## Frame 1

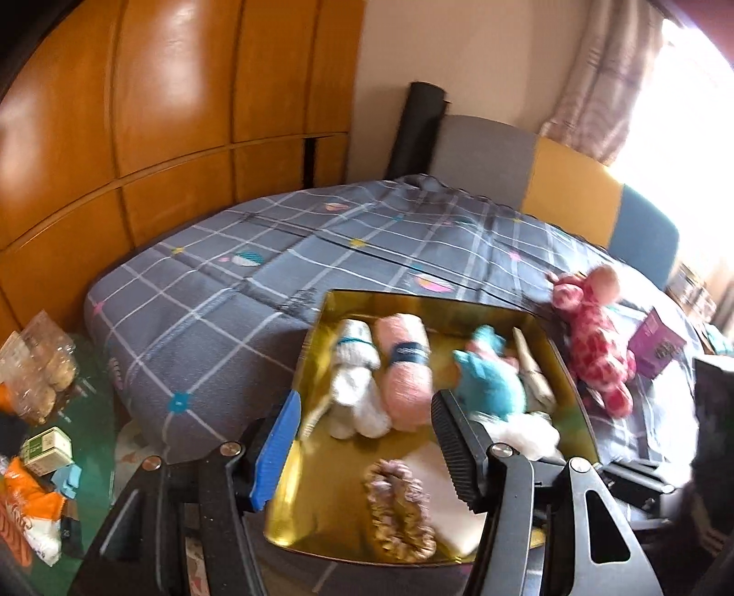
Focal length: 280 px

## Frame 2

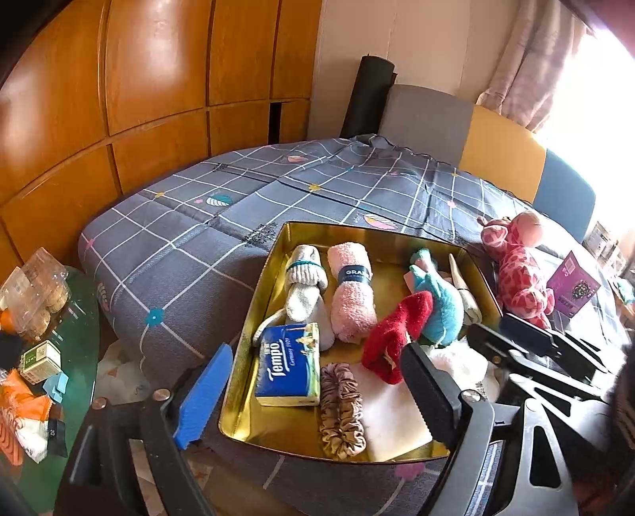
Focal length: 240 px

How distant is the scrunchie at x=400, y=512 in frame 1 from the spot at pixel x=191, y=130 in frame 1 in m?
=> 0.889 m
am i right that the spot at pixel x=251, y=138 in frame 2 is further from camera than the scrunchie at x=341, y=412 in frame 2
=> yes
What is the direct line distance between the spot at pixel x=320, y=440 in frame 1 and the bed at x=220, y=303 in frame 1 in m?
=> 0.247 m
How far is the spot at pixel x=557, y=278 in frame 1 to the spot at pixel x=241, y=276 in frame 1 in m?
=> 0.543 m
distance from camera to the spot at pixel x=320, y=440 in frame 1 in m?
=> 0.234 m
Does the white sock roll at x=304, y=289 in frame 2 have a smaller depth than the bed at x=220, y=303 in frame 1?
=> yes
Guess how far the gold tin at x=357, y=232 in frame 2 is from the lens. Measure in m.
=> 0.329 m
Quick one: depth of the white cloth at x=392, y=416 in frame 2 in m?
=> 0.176 m
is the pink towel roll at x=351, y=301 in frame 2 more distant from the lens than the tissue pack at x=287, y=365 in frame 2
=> yes
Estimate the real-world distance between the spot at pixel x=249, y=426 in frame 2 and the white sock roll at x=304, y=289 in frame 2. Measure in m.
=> 0.144 m
